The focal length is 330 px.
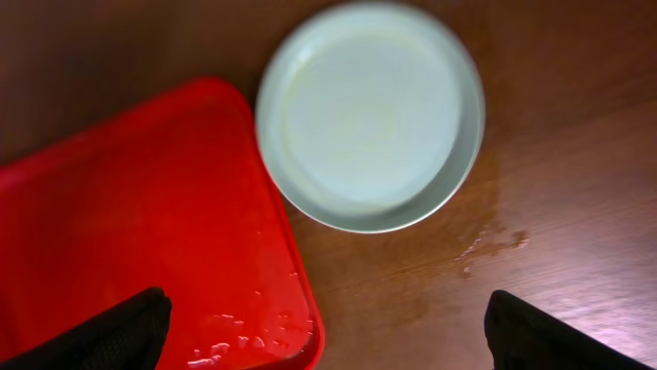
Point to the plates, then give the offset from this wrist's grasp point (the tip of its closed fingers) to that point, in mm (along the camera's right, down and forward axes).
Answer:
(371, 113), offset (41, -98, 207)

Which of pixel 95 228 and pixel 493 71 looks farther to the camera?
pixel 95 228

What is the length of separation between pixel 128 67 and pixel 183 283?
241mm

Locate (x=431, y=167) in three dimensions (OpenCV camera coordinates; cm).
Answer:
(9.3, -1.5, 29.3)

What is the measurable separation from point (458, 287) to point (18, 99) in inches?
20.83

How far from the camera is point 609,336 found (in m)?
0.273

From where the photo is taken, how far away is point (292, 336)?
328 millimetres

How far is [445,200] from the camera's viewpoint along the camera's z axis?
275 millimetres

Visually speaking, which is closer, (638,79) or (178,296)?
(638,79)

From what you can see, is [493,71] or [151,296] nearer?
[151,296]

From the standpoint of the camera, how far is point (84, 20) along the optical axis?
0.372 metres

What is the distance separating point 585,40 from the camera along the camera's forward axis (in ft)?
0.888

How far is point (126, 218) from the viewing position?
1.190 feet

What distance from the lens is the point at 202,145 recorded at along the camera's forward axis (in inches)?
13.48

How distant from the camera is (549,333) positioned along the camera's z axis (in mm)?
69

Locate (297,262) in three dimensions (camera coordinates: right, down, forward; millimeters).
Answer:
(-27, 76, 322)

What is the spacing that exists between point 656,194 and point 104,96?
53.2cm

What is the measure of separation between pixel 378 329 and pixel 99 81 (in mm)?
397
